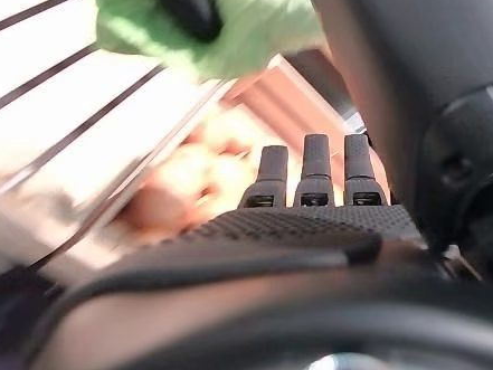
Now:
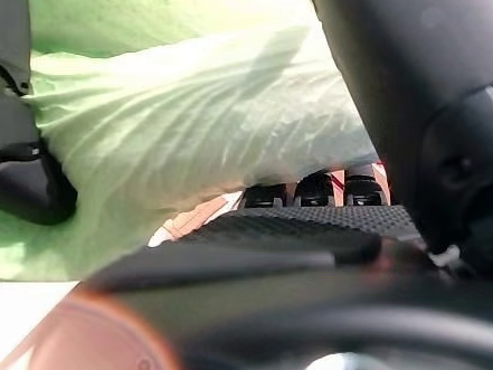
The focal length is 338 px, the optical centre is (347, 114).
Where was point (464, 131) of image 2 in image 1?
on the gripper
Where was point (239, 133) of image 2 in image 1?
out of view
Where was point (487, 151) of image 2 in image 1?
on the gripper
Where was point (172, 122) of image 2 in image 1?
out of view
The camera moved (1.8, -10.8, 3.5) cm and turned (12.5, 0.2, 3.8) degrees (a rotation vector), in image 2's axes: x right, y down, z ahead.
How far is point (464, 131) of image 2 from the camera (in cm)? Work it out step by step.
Match in image 1: it moves with the camera, so can't triangulate
Estimated depth ≈ 5.3 cm
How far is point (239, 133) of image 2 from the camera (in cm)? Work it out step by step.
Match in image 1: out of view, so can't triangulate
Estimated depth ≈ 12.9 cm
